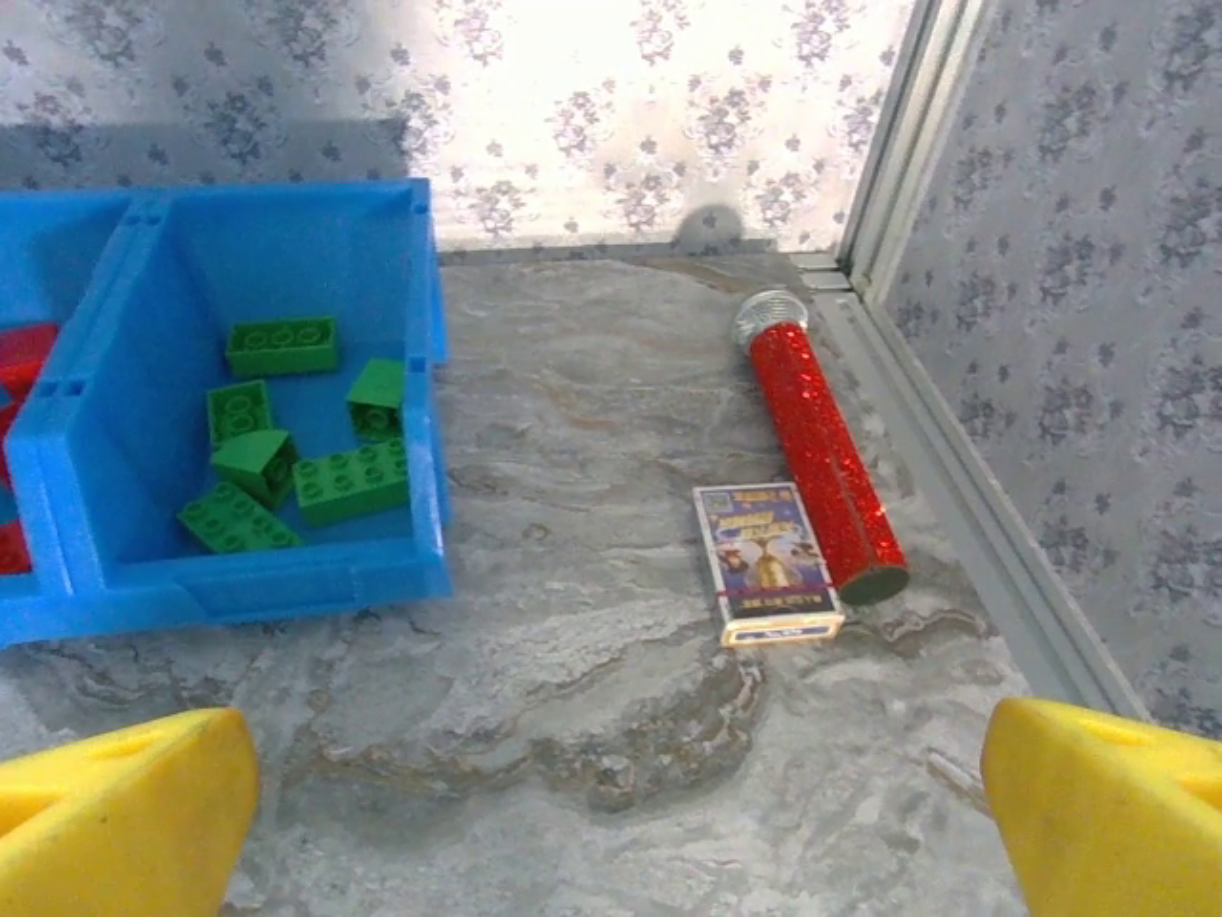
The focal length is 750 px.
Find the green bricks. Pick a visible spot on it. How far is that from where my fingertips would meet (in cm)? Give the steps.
Where the fingertips would meet: pixel (622, 741), depth: about 9.3 cm
Green bricks: pixel (289, 461), depth: about 41.3 cm
Ahead = object depth - fingertip depth = 41.3 - 9.3 = 32.0 cm
Right of the fingertips: about -18.2 cm
Down from the fingertips: about -3.4 cm
Straight-line distance = sqrt(ahead^2 + right^2 + down^2) = sqrt(32.0^2 + (-18.2)^2 + (-3.4)^2) = 37.0 cm
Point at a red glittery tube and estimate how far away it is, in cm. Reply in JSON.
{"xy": [821, 461], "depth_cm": 41.1}
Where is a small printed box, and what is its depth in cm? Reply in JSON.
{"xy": [768, 562], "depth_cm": 38.4}
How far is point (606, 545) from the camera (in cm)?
40.9
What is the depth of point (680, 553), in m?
0.41
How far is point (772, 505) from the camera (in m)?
0.41
